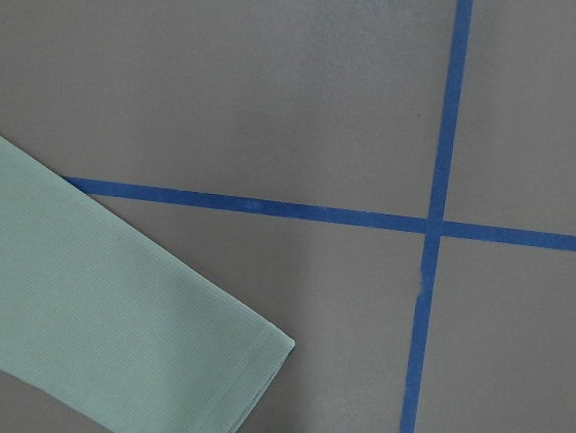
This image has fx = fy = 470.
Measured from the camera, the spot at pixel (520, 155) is 30 cm away.
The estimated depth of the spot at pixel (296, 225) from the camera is 32 cm.
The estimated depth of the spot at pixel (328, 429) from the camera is 32 cm.
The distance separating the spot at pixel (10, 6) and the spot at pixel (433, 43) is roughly 29 cm.
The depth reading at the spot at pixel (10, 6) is 33 cm.
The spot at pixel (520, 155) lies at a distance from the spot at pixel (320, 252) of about 14 cm.
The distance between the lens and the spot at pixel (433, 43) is 31 cm.
